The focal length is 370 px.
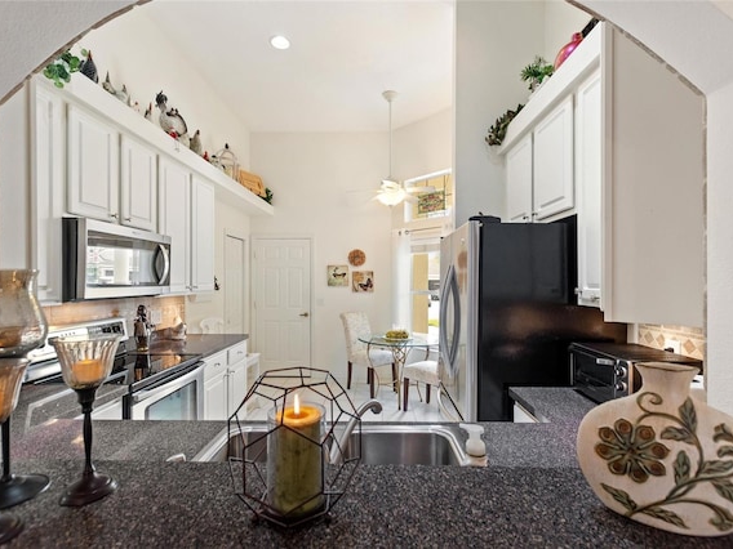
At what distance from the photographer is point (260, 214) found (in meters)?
5.07

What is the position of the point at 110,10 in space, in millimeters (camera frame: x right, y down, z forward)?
(-437, -450, 635)

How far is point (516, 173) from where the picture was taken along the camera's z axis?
8.38 ft

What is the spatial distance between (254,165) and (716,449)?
532 centimetres

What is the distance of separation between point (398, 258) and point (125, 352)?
10.4 ft

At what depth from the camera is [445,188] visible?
14.5ft

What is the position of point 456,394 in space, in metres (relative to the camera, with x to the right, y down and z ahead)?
(0.53, 0.72, 2.23)

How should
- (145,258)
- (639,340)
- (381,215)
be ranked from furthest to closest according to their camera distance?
(381,215)
(145,258)
(639,340)

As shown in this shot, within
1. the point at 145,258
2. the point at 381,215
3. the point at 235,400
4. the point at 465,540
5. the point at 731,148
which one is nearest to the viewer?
the point at 465,540

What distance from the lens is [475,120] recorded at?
2848 mm

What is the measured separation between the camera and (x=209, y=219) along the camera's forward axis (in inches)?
136

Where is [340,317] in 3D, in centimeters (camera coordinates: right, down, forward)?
(-35, 57, 490)

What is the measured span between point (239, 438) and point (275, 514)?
29.1 inches

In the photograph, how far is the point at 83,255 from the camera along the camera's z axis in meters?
1.84

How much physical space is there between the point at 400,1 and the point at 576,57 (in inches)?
62.0

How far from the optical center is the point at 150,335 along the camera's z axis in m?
2.75

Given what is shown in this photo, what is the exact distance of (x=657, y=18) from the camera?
61cm

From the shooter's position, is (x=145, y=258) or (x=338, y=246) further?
(x=338, y=246)

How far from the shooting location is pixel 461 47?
9.27 feet

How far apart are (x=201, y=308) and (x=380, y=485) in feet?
11.6

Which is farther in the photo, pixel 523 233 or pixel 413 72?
pixel 413 72

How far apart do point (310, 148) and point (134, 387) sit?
4.04 metres

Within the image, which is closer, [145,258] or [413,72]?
[145,258]
